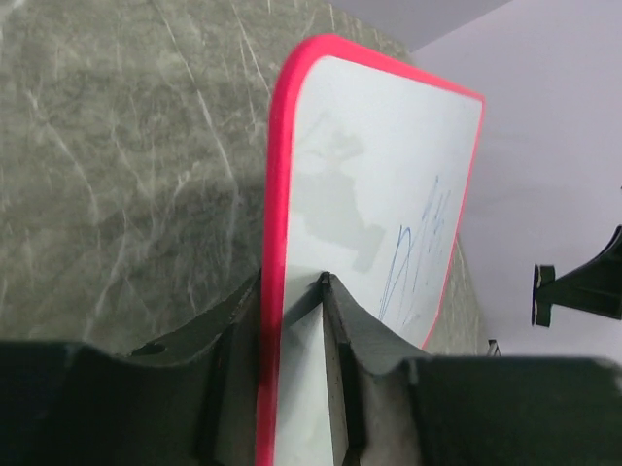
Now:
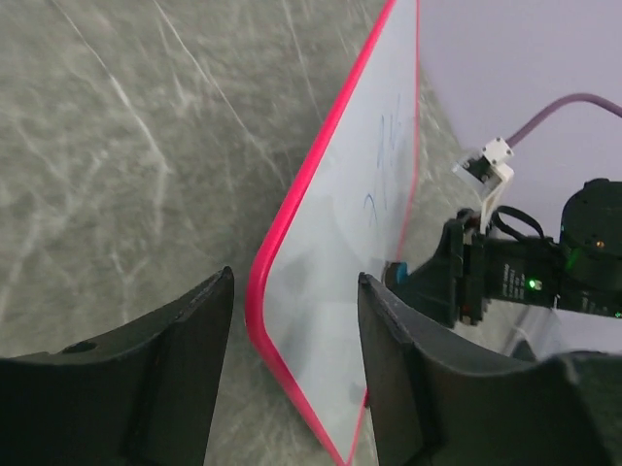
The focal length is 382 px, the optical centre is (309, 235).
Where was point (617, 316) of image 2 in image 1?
moved
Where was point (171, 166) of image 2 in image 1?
[242, 195]
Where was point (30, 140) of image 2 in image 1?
[123, 151]
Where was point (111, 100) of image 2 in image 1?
[196, 117]
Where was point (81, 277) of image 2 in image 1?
[159, 311]
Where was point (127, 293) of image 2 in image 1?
hidden
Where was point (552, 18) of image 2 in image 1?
[548, 108]
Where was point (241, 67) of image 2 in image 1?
hidden
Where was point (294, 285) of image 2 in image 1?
hidden
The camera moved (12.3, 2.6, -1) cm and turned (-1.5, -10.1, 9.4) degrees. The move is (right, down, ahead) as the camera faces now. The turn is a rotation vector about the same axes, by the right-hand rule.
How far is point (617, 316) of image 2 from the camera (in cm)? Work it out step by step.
Same point in image 1: it moved, so can't triangulate
Depth by eye ≈ 28.7 cm
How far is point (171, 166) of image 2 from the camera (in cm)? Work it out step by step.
Same point in image 1: (242, 195)
Lens distortion: small
With the camera's turn undone = (242, 195) rotated by (1.5, 10.1, -9.4) degrees = (303, 191)
Parallax in x = 303 − 171 = 132 px
Pixels from centre = 303 − 309 = -6 px
Depth = (focal length × move right − pixels from centre × move ahead) ÷ parallax = (382 × 12.3 − (-6) × (-1)) ÷ 132 = (4698.6 − 6) ÷ 132 = 4692.6 ÷ 132 = 35.6 cm
